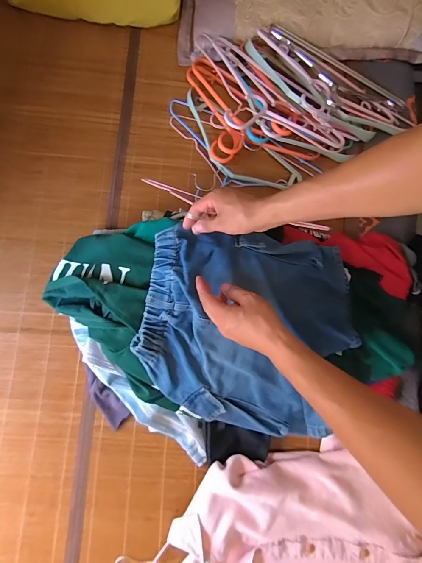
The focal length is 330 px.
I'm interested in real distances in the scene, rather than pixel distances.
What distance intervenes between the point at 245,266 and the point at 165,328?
180mm

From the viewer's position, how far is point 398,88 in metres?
1.27

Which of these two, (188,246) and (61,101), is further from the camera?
(61,101)

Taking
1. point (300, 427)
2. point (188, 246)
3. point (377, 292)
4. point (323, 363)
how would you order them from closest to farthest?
point (323, 363)
point (188, 246)
point (300, 427)
point (377, 292)

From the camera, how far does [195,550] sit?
2.277 ft

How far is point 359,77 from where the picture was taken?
0.79 m

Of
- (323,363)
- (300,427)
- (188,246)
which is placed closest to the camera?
(323,363)

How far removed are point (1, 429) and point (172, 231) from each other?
1.887ft

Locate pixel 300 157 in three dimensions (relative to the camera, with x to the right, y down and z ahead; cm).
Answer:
(22.3, -31.4, 77.9)

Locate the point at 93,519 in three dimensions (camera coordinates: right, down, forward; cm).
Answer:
(-24.3, 47.3, 74.2)

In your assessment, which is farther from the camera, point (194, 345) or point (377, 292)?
point (377, 292)

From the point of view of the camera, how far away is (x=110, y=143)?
0.75 metres

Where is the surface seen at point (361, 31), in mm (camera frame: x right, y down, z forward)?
(386, -642, 756)

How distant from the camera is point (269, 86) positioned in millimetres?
736

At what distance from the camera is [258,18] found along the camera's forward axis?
71.6cm

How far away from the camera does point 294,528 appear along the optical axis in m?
0.74

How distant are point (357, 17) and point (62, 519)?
133.0cm

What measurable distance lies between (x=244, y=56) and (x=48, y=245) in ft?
2.20

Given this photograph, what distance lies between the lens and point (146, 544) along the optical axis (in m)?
0.74

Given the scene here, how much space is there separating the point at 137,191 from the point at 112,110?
0.23 meters

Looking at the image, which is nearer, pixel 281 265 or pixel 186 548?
pixel 281 265

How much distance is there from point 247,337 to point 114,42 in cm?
80.6

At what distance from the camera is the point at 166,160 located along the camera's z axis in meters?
0.76
